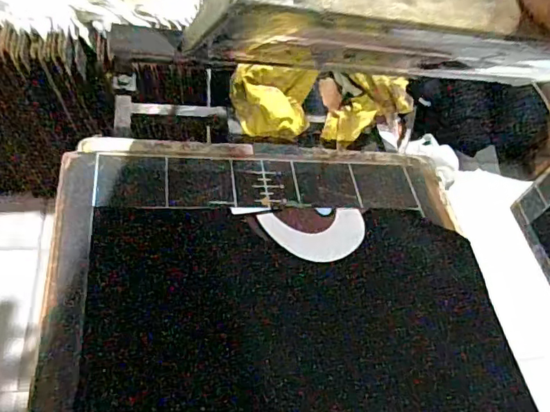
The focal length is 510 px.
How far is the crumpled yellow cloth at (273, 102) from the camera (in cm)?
90.2
